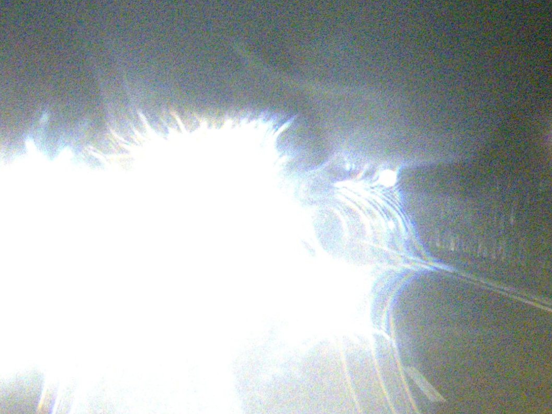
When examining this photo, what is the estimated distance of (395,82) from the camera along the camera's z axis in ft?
220

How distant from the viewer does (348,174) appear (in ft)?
220

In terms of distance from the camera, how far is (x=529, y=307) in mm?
28476

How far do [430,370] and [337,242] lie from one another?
166 feet

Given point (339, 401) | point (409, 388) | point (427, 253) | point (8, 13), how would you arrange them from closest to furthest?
point (8, 13) < point (339, 401) < point (409, 388) < point (427, 253)

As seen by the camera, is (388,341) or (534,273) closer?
(388,341)

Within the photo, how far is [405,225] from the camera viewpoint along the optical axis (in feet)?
207

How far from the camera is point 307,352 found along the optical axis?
18691 mm

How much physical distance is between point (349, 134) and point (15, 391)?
53870 millimetres

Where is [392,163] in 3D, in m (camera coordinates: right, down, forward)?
(4.38, -1.61, 67.06)

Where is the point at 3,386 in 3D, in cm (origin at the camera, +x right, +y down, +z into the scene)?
(-207, 136, 1369)

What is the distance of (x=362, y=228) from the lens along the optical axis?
67.2 m

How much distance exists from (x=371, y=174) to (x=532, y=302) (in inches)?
1525

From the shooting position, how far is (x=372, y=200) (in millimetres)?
67151

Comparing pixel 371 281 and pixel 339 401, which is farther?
pixel 371 281

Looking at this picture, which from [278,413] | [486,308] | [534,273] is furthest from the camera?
[534,273]

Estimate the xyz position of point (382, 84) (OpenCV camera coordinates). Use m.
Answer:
(3.98, -4.57, 67.00)

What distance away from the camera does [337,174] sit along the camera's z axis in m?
67.2

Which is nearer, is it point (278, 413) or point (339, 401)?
point (278, 413)

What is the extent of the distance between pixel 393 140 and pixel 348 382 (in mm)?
51646

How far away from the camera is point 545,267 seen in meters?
35.1

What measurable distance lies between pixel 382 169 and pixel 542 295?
3876cm

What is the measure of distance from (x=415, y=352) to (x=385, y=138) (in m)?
48.7
